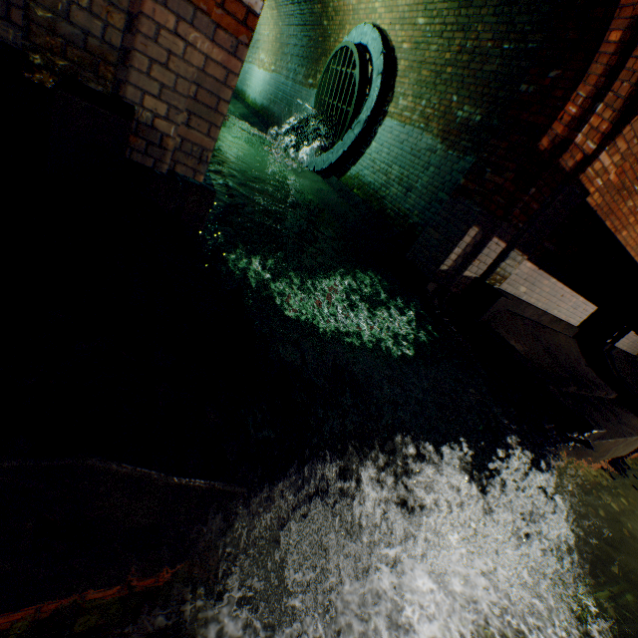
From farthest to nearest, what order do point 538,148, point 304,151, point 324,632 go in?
point 304,151, point 324,632, point 538,148

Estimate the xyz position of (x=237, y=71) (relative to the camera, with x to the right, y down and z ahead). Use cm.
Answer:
(-59, -179, 230)

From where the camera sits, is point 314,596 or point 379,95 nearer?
point 314,596

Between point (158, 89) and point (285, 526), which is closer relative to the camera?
point (285, 526)

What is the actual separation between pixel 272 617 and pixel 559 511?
1039 cm

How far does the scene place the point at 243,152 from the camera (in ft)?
28.0

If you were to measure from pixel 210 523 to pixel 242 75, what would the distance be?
22960 millimetres

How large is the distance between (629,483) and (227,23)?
14342 mm

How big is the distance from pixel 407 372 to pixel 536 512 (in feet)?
29.4

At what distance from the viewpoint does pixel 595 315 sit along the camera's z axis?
7246 millimetres

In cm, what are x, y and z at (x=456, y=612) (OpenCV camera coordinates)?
(276, 591, 642)

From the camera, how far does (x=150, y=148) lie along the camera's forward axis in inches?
89.7

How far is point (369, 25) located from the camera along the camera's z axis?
7.31 metres

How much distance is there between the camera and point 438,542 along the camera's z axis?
303cm

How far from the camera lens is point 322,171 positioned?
336 inches

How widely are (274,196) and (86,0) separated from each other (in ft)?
15.2

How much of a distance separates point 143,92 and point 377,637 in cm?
779

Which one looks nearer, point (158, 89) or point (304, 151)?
point (158, 89)

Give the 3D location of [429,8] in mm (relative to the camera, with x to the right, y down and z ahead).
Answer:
(2003, -5647, 5801)

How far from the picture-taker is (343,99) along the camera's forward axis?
7.88 metres

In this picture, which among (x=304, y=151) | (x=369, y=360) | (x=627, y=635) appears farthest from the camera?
(x=304, y=151)

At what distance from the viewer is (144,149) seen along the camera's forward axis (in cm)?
227

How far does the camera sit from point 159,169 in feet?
7.83
